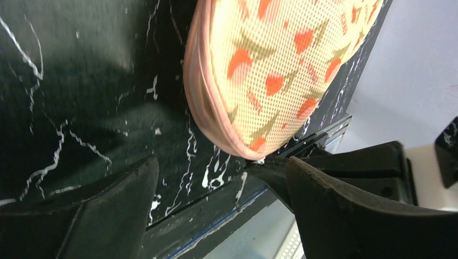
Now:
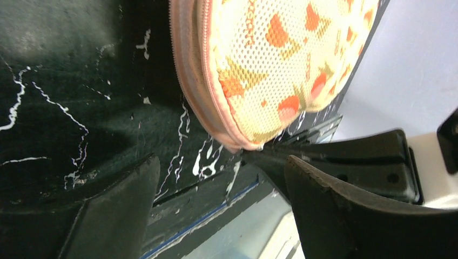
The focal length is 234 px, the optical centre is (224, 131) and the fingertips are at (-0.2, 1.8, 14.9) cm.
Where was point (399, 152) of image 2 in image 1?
[394, 166]
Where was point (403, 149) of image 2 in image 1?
[399, 162]
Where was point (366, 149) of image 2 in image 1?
[363, 163]
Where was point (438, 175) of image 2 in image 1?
[433, 189]
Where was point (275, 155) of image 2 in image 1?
[275, 169]
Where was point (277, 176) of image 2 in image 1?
[280, 186]
